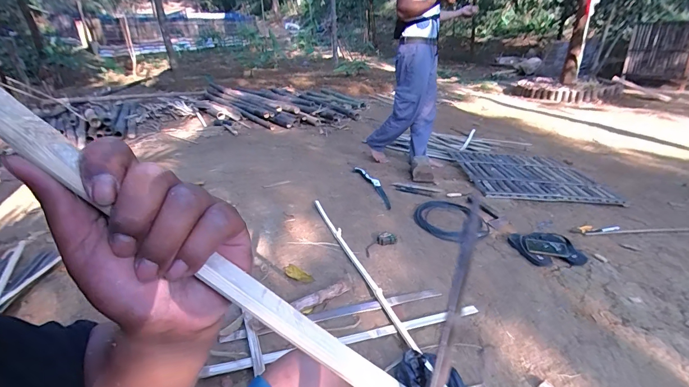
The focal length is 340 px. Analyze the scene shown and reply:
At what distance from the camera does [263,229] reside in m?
1.72

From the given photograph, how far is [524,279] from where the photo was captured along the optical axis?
53.65 inches

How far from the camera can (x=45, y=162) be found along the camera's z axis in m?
0.17

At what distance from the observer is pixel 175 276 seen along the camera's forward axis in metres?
0.19

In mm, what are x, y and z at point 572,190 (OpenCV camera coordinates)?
(1468, -16, 2205)

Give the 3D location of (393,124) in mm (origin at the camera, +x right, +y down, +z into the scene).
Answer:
(341, -487, 2401)

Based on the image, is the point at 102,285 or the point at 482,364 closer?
the point at 102,285

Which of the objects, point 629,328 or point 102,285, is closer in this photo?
point 102,285

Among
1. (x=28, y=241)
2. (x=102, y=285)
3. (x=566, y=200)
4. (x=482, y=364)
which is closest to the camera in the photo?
(x=102, y=285)

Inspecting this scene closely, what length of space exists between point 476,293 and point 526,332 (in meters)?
0.21

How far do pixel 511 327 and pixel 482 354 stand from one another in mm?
174

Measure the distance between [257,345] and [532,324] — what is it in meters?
0.91

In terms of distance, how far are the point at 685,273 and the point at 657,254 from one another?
14.6 cm

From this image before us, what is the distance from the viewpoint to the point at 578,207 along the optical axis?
2.03 m

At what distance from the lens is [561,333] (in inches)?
44.09

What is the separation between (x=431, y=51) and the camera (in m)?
2.17

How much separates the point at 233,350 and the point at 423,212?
1.18 metres

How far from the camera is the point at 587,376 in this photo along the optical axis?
97.6 cm

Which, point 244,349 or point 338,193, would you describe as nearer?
point 244,349

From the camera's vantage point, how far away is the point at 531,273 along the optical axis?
4.573 feet

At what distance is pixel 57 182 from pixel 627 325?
1.57 m

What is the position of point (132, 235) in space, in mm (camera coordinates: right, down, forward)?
(-108, 22, 174)

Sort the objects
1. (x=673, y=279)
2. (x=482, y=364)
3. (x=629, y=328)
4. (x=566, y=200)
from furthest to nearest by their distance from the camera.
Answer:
(x=566, y=200), (x=673, y=279), (x=629, y=328), (x=482, y=364)
